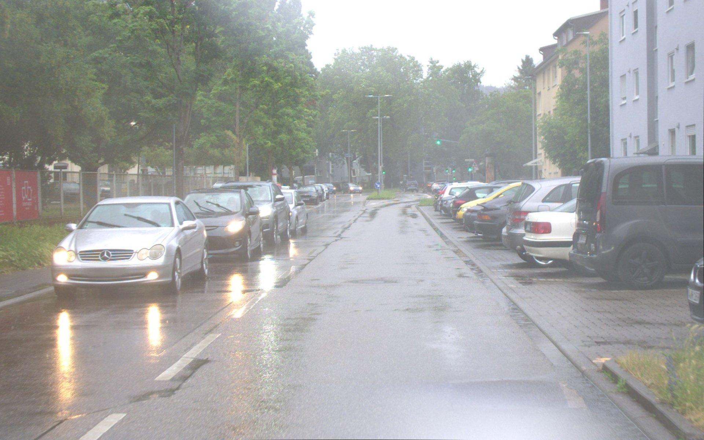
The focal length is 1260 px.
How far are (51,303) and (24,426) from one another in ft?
33.1

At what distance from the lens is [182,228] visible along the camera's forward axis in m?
17.9

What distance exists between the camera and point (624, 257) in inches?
659

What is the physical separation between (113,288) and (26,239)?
20.9ft

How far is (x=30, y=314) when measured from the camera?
57.1ft

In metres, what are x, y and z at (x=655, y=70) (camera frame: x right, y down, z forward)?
(12.15, -5.71, 49.96)

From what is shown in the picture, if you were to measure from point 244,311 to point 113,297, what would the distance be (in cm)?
339

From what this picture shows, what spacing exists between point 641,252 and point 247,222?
10.2 meters

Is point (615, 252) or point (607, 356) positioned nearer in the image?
point (607, 356)

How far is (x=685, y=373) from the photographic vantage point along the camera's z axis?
7.87 m

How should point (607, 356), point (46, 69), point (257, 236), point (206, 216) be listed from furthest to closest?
1. point (46, 69)
2. point (257, 236)
3. point (206, 216)
4. point (607, 356)

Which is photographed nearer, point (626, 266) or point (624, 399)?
point (624, 399)

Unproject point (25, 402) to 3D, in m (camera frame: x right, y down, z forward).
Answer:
(-2.22, 1.27, 8.62)

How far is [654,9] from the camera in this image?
49957 millimetres

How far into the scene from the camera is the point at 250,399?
28.3ft

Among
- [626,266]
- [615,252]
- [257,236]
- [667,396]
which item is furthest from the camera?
[257,236]

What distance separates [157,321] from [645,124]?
126 feet

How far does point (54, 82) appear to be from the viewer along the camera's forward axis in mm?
36331

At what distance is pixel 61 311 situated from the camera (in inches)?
684

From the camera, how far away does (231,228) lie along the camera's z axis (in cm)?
2460

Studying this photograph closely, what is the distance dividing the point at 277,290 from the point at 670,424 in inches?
379

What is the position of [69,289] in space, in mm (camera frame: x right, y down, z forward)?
(-3870, 1015, 17376)

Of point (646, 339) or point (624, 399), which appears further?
point (646, 339)
